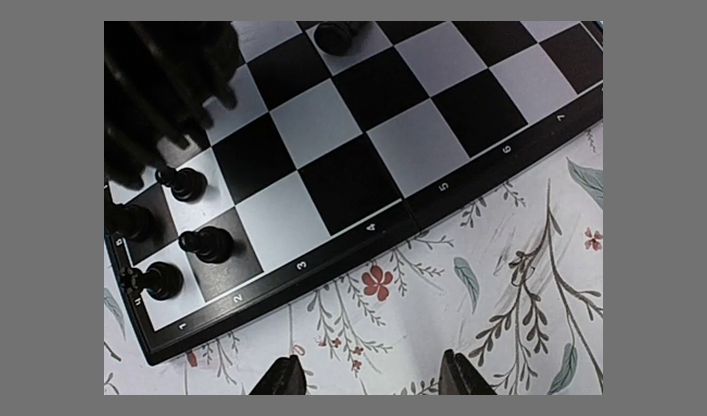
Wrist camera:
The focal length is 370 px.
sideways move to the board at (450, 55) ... Right by 1.5 inches.
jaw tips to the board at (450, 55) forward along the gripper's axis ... 4.2 inches.
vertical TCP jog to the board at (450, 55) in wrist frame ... Up by 2.8 inches.
